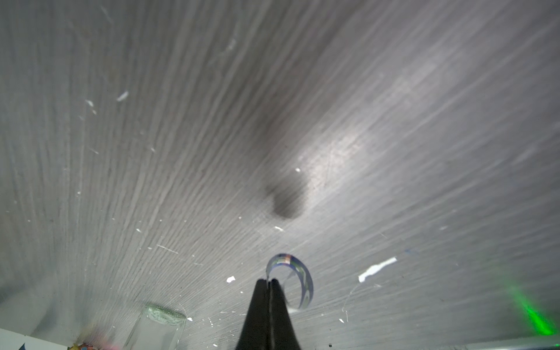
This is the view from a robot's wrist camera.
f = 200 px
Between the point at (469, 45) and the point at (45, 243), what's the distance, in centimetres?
Approx. 29.7 cm
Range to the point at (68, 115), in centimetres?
Approx. 8.8 cm
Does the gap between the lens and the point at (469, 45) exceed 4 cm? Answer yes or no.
Yes
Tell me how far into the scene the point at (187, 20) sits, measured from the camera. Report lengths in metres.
Approx. 0.060 m
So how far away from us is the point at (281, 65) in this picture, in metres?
Approx. 0.064 m
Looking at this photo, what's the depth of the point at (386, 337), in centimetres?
Approx. 19.4 cm
